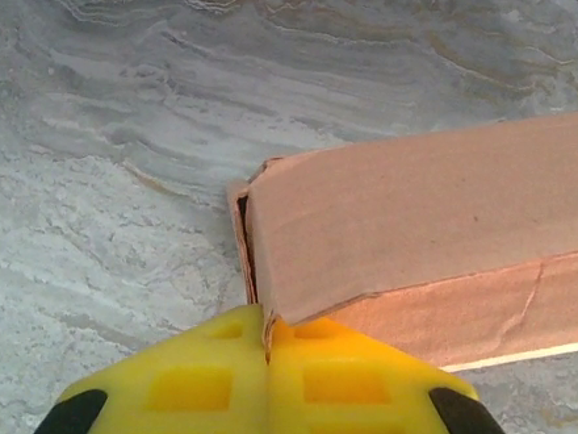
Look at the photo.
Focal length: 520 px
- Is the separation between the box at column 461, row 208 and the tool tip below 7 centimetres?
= Yep.
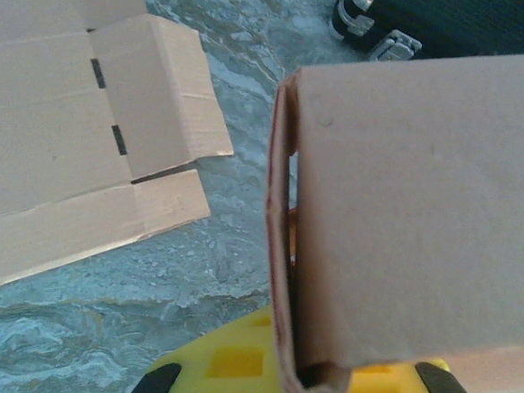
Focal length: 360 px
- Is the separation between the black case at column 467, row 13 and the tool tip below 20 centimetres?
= Nope.
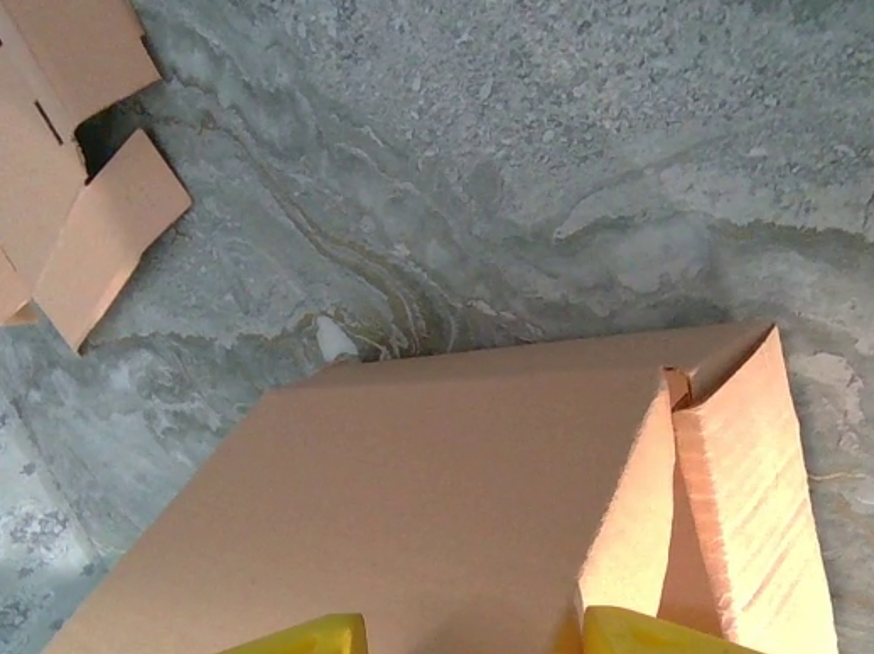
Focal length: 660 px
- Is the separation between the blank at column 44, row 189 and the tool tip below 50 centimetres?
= Yep.
